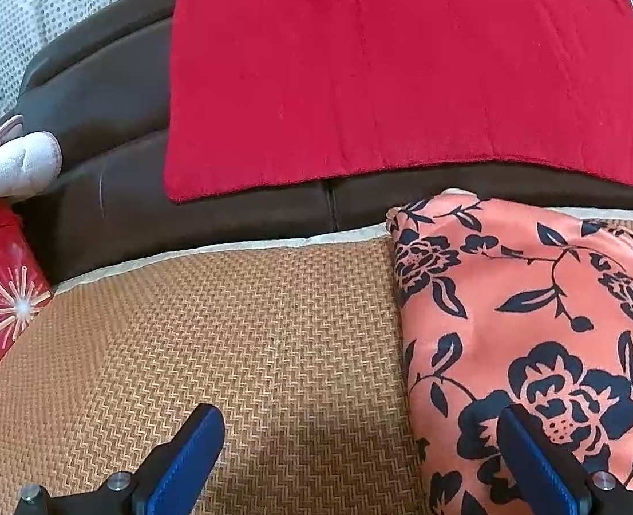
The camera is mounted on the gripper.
Question: how far is it the woven mat near column 301, row 403 to the floral garment near column 558, row 368
Answer: 16.4 centimetres

Question: Where along the depth axis is the floral garment near column 558, row 368, counting from the camera?
Answer: 13.1 centimetres

Question: Please determine whether the woven mat near column 301, row 403 is closer to the camera than the point at column 293, row 90. Yes or no?
Answer: yes

Question: What's the camera depth reading for the point at column 450, row 299?
Answer: 19.5 centimetres

Question: nearer the camera? the point at column 219, row 339 or the point at column 567, row 438
Answer: the point at column 567, row 438

Question: How far does the point at column 249, row 128 lie from the point of view of this shot?
Answer: 44.9 centimetres

Question: What distance separates the point at column 110, row 470 from the point at column 158, row 208?
Answer: 36.3 centimetres

